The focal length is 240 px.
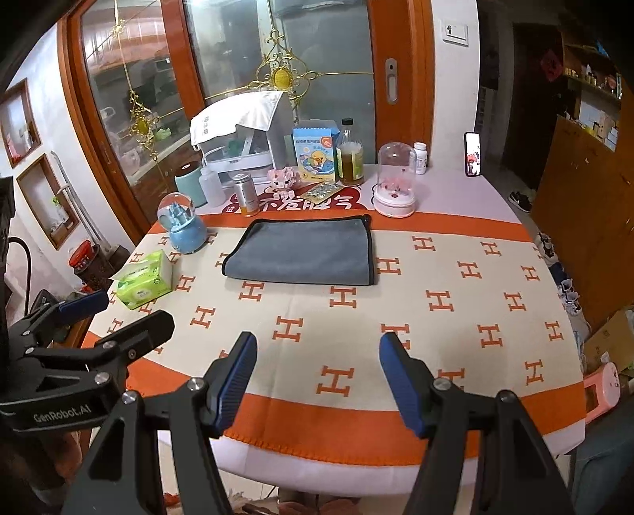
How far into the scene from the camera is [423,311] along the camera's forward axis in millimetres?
382

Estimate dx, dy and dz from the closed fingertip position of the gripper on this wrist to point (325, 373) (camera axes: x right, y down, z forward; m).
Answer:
(0.009, 0.112, 0.205)

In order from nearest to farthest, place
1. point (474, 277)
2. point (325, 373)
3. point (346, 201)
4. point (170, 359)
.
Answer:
point (325, 373), point (170, 359), point (474, 277), point (346, 201)

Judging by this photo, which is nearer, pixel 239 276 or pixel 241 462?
pixel 241 462

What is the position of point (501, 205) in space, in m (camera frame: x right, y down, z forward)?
(0.559, -0.206, 0.564)

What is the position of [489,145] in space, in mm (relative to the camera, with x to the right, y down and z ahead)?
(2315, -1712, 2337)

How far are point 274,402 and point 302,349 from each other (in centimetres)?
9.4

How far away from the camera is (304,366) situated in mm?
346

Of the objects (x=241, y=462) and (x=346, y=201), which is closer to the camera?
(x=241, y=462)

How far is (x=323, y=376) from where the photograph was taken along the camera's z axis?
0.332 metres

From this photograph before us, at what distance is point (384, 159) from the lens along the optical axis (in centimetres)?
48.4

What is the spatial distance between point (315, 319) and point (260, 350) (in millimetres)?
105

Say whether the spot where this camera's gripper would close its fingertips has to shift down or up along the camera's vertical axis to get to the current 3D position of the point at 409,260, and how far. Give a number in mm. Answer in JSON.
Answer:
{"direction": "up", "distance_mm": 60}

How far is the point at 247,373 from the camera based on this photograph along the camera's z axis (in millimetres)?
107

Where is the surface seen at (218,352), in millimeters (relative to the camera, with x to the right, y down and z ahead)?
(-168, 136, 370)

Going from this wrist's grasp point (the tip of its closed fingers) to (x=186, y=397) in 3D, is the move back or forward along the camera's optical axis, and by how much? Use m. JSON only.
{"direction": "back", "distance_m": 0.056}

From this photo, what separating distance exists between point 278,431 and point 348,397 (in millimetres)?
110

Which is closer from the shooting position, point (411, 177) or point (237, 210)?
point (411, 177)

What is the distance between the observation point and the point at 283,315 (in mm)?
409

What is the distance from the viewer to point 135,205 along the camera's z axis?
3.596ft

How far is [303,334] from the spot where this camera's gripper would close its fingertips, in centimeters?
26.1

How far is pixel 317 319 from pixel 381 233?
9.87 inches

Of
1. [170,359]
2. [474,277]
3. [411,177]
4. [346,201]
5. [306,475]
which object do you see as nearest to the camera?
[306,475]

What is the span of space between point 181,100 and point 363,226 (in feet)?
2.689

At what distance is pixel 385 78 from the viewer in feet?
1.832

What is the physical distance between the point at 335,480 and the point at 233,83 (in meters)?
1.056

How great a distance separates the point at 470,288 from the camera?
0.396 m
